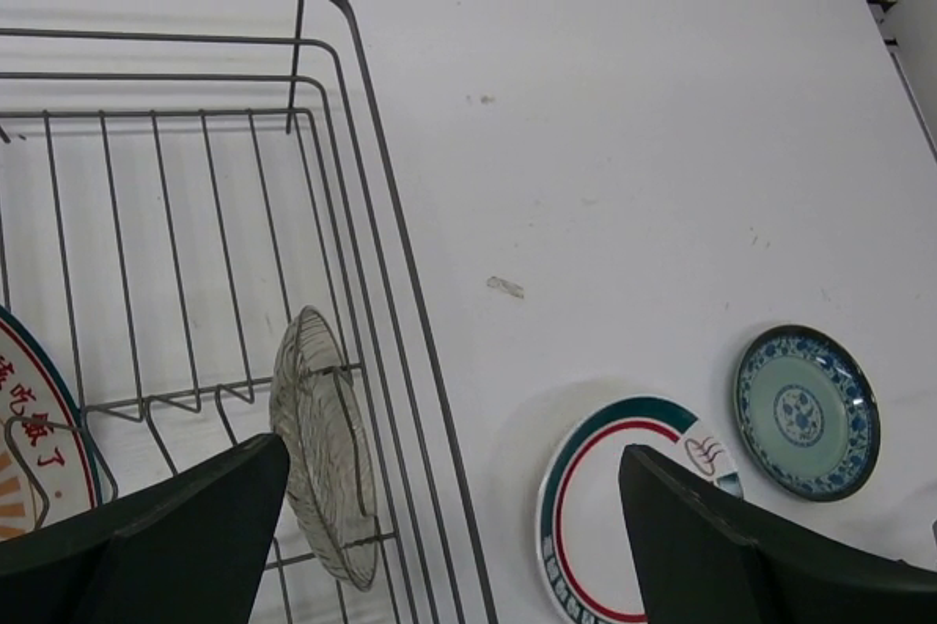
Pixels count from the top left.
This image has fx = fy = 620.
Left or right: where is the orange-patterned plate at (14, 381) relative to the jaws?
[a] right [b] left
b
Along the gripper's forward direction, how far do the fingertips have left to the orange-patterned plate?
[a] 35.7 cm [b] 19.7 cm [c] 6.0 cm [d] 10.9 cm
d
